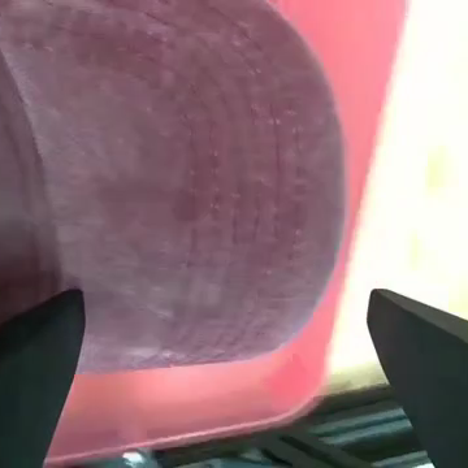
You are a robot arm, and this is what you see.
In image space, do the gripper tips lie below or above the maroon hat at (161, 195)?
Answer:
Below.
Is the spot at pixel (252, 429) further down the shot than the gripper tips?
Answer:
Yes.
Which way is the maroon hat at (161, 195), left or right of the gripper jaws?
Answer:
left
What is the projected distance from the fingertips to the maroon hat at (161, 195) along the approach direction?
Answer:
6 millimeters.
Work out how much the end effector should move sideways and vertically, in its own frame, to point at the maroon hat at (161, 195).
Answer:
Left 18 millimeters, then up 29 millimeters.
